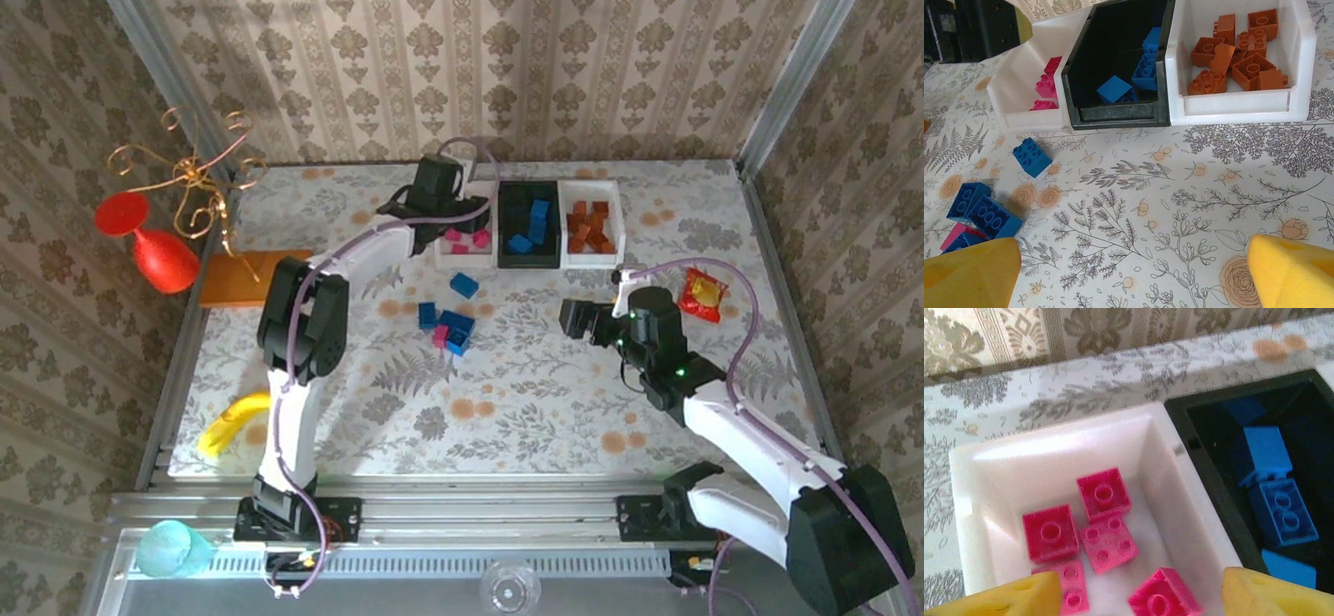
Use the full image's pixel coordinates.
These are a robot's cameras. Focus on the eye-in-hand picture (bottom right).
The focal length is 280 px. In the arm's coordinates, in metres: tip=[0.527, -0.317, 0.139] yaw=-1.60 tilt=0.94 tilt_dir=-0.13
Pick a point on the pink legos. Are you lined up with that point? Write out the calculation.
Pink legos: pixel (1104, 493)
Spot straight below the gripper: (1119, 605)
Offset right in the image ≈ -0.014 m
Offset up in the image ≈ 0.073 m
Image right, in the arm's axes = (cos(yaw), sin(yaw)) = (cos(-1.60), sin(-1.60)) = (-0.029, -1.000)
Image up, in the arm's axes = (-sin(yaw), cos(yaw)) = (1.000, -0.029)
Move = offset right × image right + offset up × image up = -0.014 × (-0.029, -1.000) + 0.073 × (1.000, -0.029) = (0.073, 0.012) m
New position = tip + move = (0.527, -0.317) + (0.073, 0.012) = (0.600, -0.305) m
Length of the move = √(0.073² + 0.012²) = 0.074 m
Lined up (within 0.02 m)? 0.074 ≥ 0.02, so no
